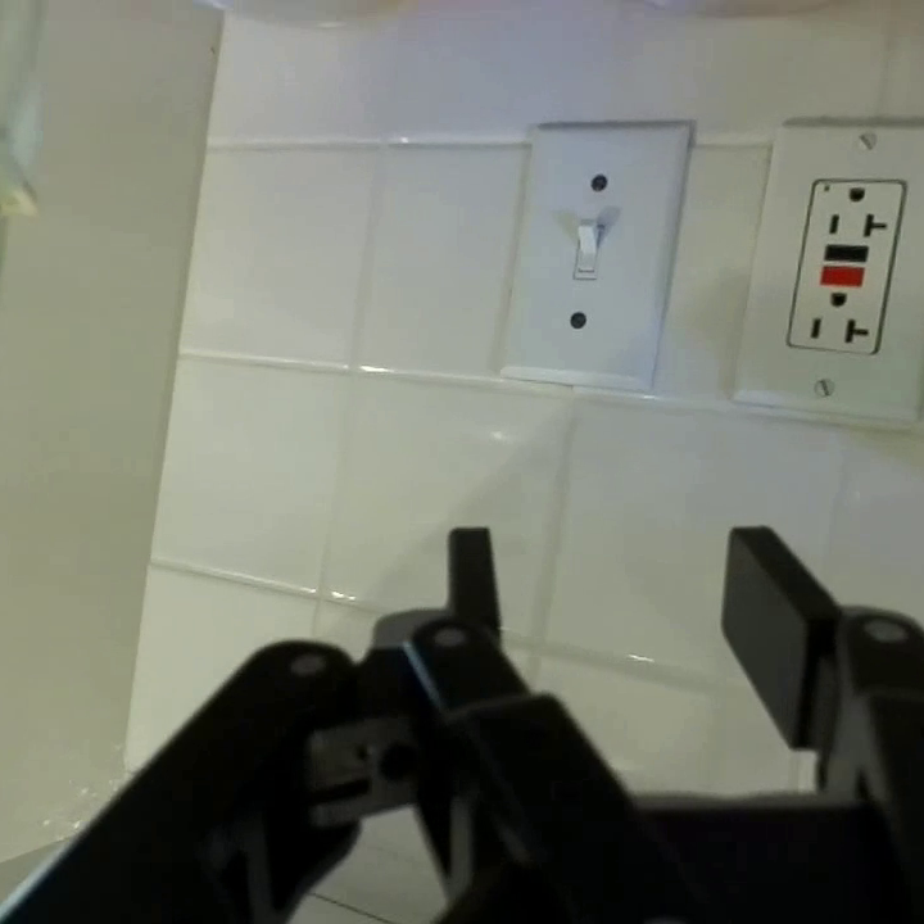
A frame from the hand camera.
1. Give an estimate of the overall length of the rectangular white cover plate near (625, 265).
It measures roughly 11.5 centimetres.
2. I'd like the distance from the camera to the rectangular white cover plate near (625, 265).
The depth is 40.2 centimetres.
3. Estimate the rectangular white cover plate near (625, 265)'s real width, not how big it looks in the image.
6.7 centimetres
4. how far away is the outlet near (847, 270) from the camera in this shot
Depth: 36.6 centimetres.
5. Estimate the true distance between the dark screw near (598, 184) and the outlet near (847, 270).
Estimated: 11.0 centimetres.
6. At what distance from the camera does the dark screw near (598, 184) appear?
Roughly 40.9 centimetres.
